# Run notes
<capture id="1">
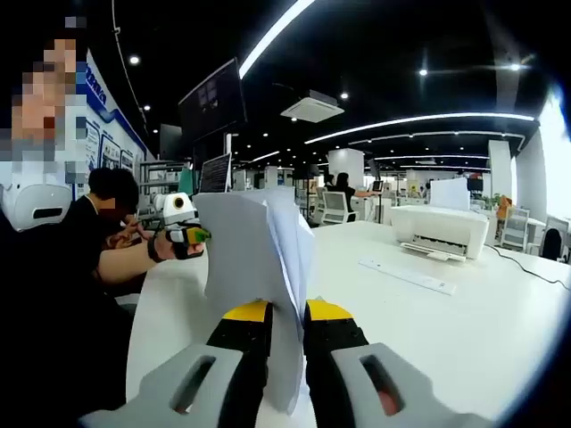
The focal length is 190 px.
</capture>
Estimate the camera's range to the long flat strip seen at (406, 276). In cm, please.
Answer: Around 39.1 cm.
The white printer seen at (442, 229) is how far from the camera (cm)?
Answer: Approximately 50.5 cm.
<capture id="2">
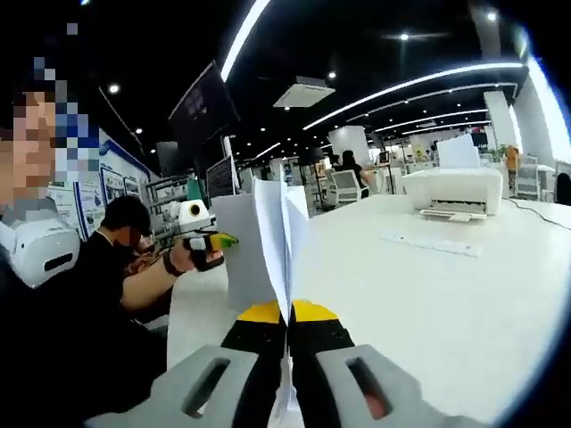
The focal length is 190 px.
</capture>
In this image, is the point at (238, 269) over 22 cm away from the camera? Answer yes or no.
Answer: yes
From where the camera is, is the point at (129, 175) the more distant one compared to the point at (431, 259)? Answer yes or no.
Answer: yes
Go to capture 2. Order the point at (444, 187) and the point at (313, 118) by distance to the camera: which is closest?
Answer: Closer: the point at (444, 187)
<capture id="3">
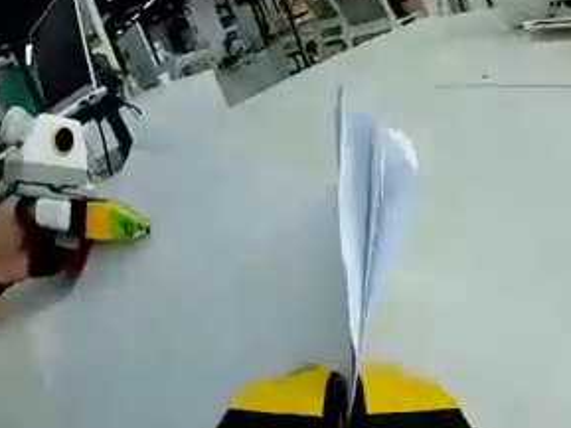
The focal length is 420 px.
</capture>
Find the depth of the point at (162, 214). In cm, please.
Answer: Approximately 41.6 cm.
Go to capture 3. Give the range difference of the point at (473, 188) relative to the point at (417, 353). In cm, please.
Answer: 8.4 cm.
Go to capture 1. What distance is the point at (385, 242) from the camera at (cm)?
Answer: About 67.6 cm from the camera.
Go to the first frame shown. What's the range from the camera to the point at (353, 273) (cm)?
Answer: The point at (353, 273) sits about 43.9 cm away.
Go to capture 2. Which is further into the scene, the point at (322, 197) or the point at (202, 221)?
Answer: The point at (322, 197) lies farther out.
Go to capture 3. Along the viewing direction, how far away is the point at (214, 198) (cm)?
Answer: 39.3 cm or so.
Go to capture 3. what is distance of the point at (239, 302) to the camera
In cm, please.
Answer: It's about 23.3 cm away.
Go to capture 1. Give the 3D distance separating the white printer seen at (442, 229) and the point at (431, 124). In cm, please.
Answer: It's about 473.7 cm.
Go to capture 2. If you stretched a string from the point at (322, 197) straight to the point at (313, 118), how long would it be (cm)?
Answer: They're about 229.8 cm apart.
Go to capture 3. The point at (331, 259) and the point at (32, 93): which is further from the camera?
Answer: It would be the point at (32, 93).
